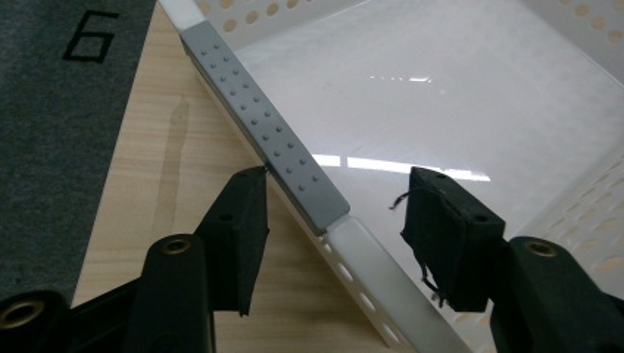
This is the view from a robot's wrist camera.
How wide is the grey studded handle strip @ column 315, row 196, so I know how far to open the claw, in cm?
1.3 cm
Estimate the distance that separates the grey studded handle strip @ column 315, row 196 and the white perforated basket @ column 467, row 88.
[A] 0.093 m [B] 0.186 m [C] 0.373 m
[B]
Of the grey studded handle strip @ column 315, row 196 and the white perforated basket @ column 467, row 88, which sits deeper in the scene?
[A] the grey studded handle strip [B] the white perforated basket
[B]
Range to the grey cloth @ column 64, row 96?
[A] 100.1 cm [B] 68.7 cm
[A]
